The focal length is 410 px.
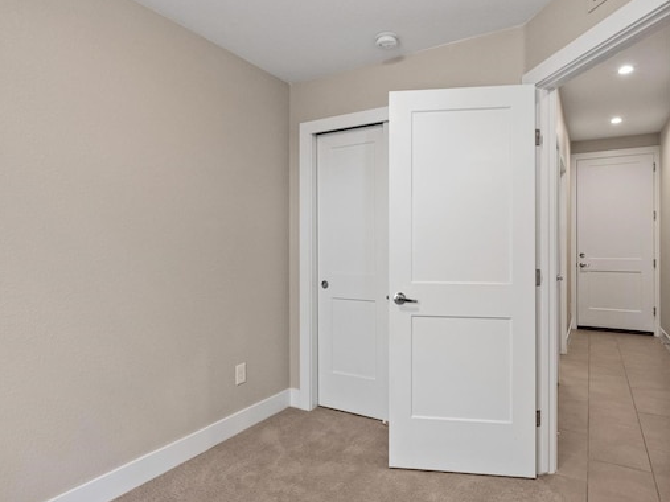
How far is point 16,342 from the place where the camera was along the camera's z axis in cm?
173

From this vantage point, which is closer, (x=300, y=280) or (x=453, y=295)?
(x=453, y=295)

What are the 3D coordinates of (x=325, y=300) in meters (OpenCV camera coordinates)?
(-0.07, 0.38, 3.16)

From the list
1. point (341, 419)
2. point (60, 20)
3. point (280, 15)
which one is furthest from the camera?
point (341, 419)

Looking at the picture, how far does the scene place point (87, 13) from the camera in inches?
76.5

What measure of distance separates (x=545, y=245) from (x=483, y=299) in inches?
17.3

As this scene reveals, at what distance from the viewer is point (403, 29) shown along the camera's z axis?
2.37 meters

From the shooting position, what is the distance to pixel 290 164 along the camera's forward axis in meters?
3.21

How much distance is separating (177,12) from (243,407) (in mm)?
2416

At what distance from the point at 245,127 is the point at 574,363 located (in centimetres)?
390

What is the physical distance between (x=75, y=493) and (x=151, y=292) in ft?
3.09

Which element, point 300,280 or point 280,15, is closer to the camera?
point 280,15

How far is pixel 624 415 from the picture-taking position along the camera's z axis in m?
2.88

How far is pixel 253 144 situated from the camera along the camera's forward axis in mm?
2884

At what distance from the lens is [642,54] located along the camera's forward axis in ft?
9.92

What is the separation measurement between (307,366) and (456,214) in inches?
65.4

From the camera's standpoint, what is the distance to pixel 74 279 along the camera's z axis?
1918 millimetres

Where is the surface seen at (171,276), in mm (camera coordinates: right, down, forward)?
(-910, 143, 2345)

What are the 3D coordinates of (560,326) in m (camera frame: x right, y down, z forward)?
(2.42, 0.81, 4.29)

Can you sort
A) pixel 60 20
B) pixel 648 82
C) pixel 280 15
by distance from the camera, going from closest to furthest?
pixel 60 20 < pixel 280 15 < pixel 648 82

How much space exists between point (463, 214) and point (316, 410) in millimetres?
1864

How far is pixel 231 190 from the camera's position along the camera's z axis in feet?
8.95
